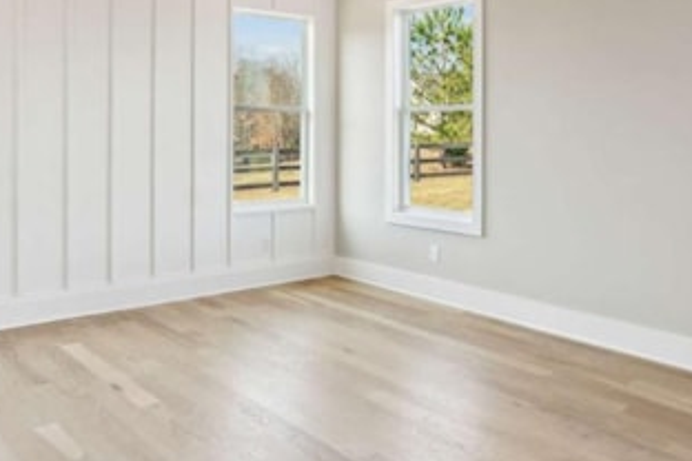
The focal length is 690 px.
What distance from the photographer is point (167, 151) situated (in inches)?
205

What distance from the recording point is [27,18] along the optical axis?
14.6 feet

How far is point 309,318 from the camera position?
196 inches

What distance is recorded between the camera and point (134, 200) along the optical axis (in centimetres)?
509

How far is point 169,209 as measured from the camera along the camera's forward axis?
5287 millimetres

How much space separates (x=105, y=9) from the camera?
4764mm

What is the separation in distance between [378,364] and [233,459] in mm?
1327

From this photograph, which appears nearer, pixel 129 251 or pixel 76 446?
pixel 76 446

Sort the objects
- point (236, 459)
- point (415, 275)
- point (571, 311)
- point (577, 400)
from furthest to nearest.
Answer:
point (415, 275) > point (571, 311) > point (577, 400) > point (236, 459)

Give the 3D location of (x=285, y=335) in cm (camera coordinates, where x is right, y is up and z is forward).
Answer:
(-40, -66, 457)

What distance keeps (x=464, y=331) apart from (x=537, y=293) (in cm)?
56

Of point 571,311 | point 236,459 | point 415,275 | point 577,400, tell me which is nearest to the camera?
point 236,459

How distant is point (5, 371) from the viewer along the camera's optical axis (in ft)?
12.5

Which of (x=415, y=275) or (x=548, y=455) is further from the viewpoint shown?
(x=415, y=275)

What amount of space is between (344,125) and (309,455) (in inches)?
146

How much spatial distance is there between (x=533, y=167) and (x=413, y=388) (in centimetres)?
184

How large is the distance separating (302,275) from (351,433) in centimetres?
307

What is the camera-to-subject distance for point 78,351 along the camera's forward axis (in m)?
4.16

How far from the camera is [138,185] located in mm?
5097

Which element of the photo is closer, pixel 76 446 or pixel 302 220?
pixel 76 446

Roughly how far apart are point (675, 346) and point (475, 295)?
1.43 meters

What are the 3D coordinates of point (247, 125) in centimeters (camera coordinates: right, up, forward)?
(-84, 90, 575)

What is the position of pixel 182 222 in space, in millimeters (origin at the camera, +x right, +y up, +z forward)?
(-1271, 74, 5378)
